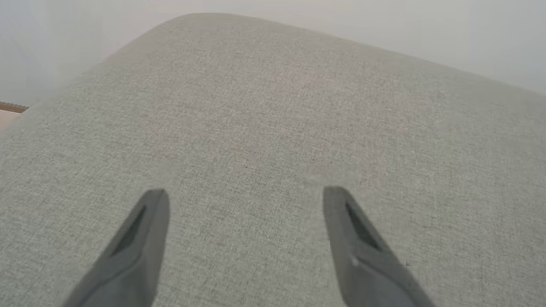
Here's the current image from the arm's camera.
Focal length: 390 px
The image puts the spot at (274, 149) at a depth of 11 inches.
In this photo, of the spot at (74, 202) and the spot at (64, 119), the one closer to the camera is the spot at (74, 202).
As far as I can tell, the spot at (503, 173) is 11 inches from the camera.
